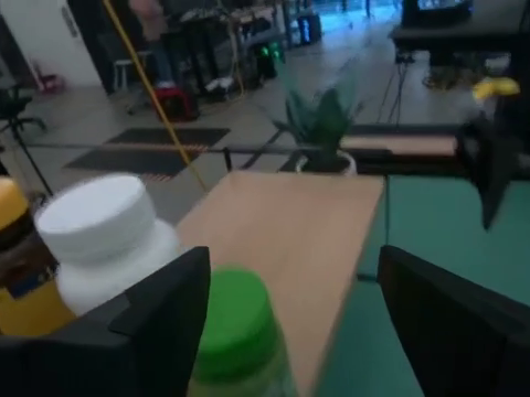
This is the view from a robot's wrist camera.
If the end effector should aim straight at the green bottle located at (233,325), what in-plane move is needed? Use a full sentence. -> In the plane normal to the approach direction, the tool must move to align with the green bottle located at (233,325) by 2.2cm left and 3.7cm down.
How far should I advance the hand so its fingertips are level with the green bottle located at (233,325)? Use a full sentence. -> Looking down the gripper's axis, the fingertips are behind the green bottle located at (233,325) by 1.6cm.
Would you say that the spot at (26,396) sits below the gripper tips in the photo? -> Yes.
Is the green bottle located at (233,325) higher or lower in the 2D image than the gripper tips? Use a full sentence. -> In the 2D image, the green bottle located at (233,325) appears lower than the gripper tips.
